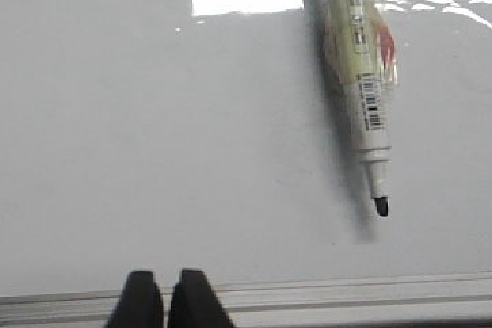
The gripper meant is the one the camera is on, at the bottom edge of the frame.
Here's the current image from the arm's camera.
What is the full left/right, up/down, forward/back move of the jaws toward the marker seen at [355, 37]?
Go 81 millimeters right, 10 millimeters up and 174 millimeters forward.

